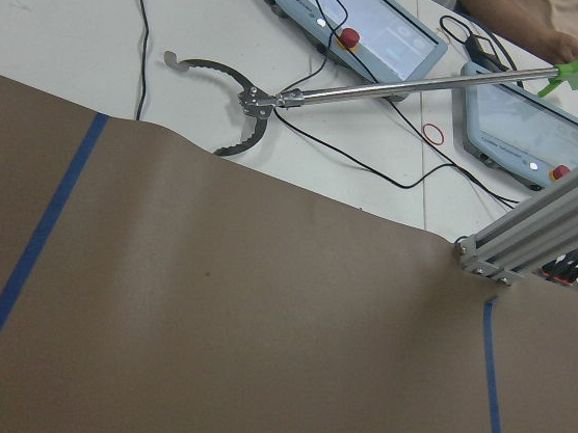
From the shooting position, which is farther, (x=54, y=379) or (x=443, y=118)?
(x=443, y=118)

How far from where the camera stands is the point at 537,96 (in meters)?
0.97

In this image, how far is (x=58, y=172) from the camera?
1.224 ft

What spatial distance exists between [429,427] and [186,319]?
21.1 centimetres

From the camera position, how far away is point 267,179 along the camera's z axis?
17.72 inches

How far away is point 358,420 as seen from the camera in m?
0.36

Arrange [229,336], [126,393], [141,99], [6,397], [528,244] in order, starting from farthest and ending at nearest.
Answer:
[141,99] > [528,244] > [229,336] > [126,393] > [6,397]

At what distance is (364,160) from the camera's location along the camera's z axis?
0.68 m

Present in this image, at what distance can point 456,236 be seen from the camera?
678mm

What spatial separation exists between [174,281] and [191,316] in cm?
2.9

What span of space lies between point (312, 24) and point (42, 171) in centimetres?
49.9

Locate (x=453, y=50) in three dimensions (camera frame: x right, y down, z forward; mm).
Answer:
(319, -323, 932)

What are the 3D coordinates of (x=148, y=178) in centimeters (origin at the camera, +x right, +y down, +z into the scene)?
(-11.5, -3.1, 40.1)

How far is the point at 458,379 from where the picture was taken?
41.9 centimetres

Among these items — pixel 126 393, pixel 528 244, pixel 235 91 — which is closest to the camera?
pixel 126 393

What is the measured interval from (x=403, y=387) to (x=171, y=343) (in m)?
0.19

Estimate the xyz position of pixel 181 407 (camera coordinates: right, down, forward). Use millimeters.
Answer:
(-72, 128, 323)

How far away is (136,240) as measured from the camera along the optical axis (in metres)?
0.37

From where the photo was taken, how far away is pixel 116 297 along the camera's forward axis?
343 millimetres

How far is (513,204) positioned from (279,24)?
0.47 metres

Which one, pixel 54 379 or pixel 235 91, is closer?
pixel 54 379

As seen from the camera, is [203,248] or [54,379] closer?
[54,379]

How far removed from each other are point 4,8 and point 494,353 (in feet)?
2.13
